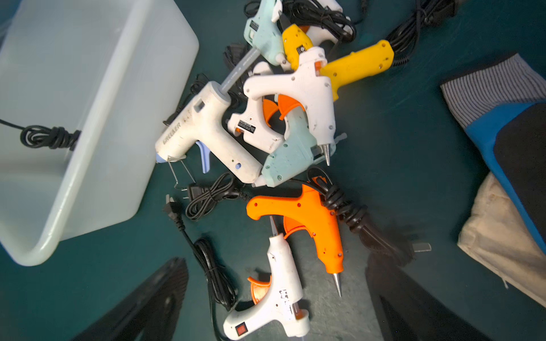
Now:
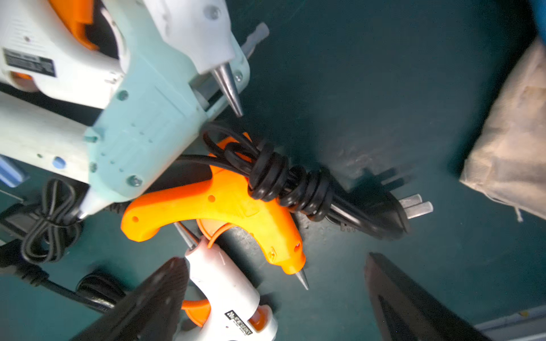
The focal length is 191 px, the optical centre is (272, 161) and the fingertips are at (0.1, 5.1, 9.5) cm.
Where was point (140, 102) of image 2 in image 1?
[291, 149]
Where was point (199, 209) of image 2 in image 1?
[290, 210]
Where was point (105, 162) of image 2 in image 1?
[272, 166]
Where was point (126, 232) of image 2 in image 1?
[248, 210]
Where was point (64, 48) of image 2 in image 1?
[263, 125]
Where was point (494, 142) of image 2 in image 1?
[474, 221]
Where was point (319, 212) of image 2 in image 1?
[358, 226]
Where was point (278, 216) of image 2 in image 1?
[333, 227]
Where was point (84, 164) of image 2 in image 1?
[247, 169]
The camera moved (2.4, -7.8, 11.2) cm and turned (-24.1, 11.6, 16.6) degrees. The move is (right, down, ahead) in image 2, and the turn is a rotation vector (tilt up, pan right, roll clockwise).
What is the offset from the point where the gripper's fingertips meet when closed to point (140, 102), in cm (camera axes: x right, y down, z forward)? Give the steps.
Same point in image 1: (291, 149)
Lens distortion: small
With the camera's turn undone = (291, 149) rotated by (24.1, -11.6, -16.6) degrees = (234, 62)
Parallax in x = 234 − 140 = 94 px
Pixels from centre = 234 − 272 = -38 px
Depth = (focal length × move right − pixels from centre × move ahead) ÷ parallax = (191 × 2.4 − (-38) × 11.2) ÷ 94 = (458.4 − (-425.6)) ÷ 94 = 884 ÷ 94 = 9.4 cm
Right of the camera ≈ -6.5 cm
Down from the camera ≈ -2.7 cm
From the fingertips = (right, down, depth) − fingertips = (-6.5, -2.7, 9.4) − (0.1, 5.1, 9.5) = (-6.6, -7.8, -0.1) cm
Is that point where the fingertips would close? no
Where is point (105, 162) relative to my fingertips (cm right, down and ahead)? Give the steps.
Same point in image 1: (272, 166)
Lens distortion: small
With the camera's turn undone = (272, 166) rotated by (24.1, -11.6, -16.6) degrees = (220, 87)
Parallax in x = 220 − 105 = 115 px
Pixels from centre = 220 − 272 = -52 px
Depth = (focal length × move right − pixels from centre × move ahead) ÷ parallax = (191 × 2.4 − (-52) × 11.2) ÷ 115 = (458.4 − (-582.4)) ÷ 115 = 1040.8 ÷ 115 = 9.1 cm
Right of the camera = (x − centre x) × depth ÷ focal length = (105 − 272) × 9.1 ÷ 191 = -8.0 cm
Down from the camera = (y − centre y) × depth ÷ focal length = (162 − 161) × 9.1 ÷ 191 = 0.0 cm
From the fingertips = (right, down, depth) − fingertips = (-8.0, 0.0, 9.1) − (0.1, 5.1, 9.5) = (-8.1, -5.1, -0.4) cm
Is that point where the fingertips would close? no
